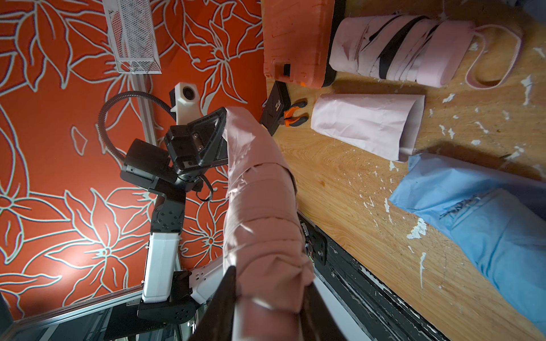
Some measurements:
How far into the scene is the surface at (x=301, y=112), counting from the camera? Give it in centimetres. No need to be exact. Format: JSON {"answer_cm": 50}
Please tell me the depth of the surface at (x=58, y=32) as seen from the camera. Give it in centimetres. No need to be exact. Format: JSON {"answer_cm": 54}
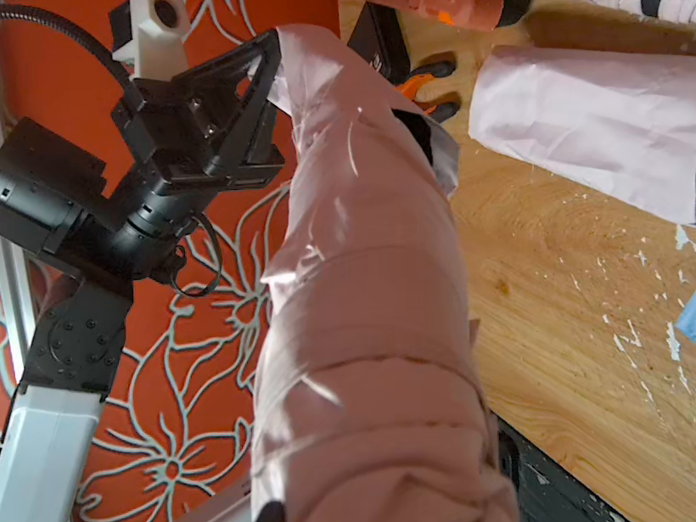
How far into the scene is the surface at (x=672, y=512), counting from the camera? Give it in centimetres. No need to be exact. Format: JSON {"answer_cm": 35}
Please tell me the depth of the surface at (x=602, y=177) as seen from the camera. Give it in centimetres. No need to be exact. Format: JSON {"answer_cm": 32}
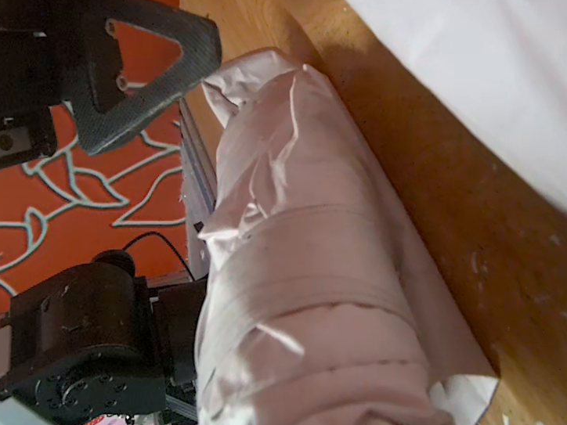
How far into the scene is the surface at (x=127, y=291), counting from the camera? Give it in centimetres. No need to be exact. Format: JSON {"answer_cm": 36}
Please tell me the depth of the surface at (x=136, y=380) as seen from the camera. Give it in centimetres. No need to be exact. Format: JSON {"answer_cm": 33}
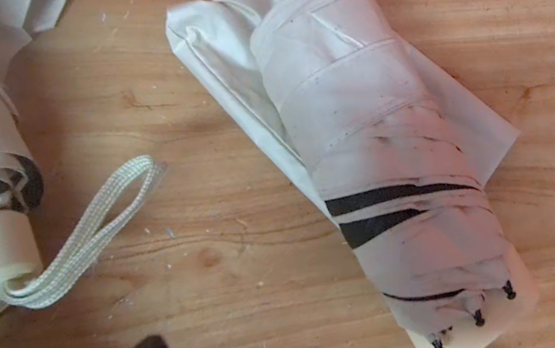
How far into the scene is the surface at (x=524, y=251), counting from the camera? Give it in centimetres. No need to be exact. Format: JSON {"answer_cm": 21}
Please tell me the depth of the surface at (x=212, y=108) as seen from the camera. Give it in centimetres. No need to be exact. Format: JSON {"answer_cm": 25}
